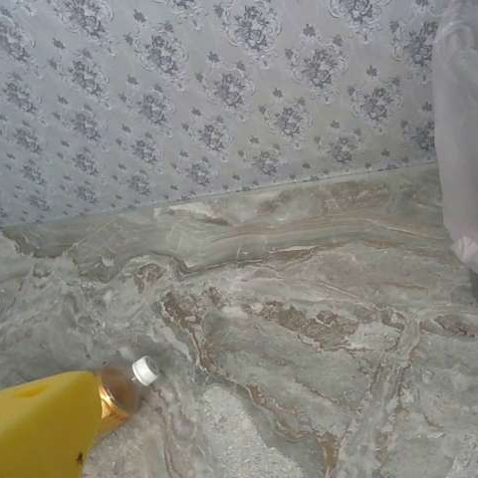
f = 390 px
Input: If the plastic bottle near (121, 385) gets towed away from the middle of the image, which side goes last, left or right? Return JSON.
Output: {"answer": "right"}
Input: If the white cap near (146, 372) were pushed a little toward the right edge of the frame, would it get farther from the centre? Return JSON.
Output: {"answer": "no"}
